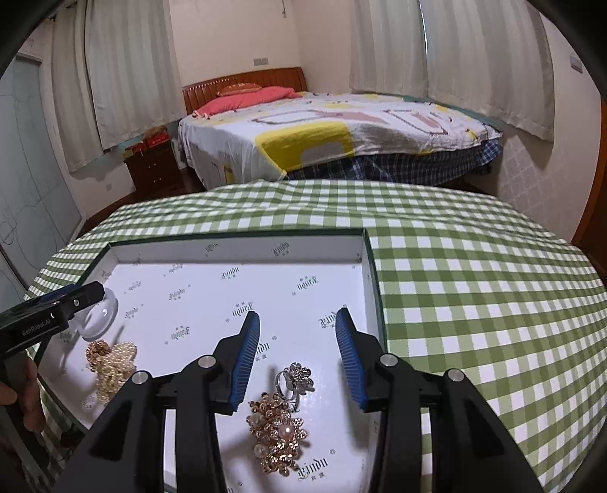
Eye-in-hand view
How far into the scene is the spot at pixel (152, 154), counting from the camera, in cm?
around 157 cm
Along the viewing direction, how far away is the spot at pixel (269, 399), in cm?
around 12 cm
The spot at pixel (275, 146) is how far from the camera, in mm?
around 404 mm
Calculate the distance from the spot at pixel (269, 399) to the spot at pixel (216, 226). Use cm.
around 22 cm
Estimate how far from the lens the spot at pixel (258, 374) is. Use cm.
around 14 cm
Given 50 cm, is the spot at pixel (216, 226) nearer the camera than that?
yes
